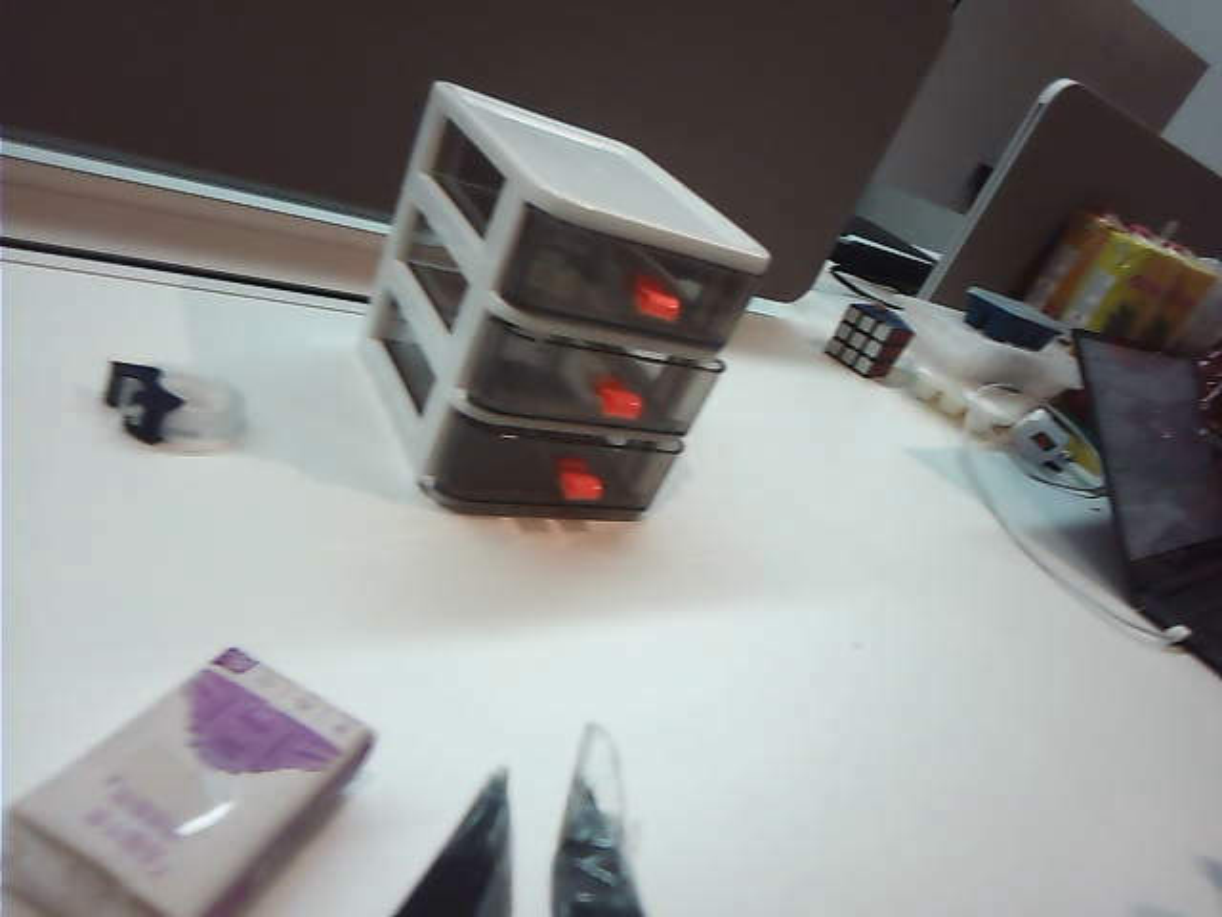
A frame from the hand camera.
Which one's nearer, the laptop or the drawer?
Answer:
The drawer.
Roughly how far is the laptop at (1156, 478) from the drawer at (577, 308) in the actual scene?
Answer:
579 millimeters.
How wide should I open the fingers to get around the drawer?
Answer:
40 millimeters.
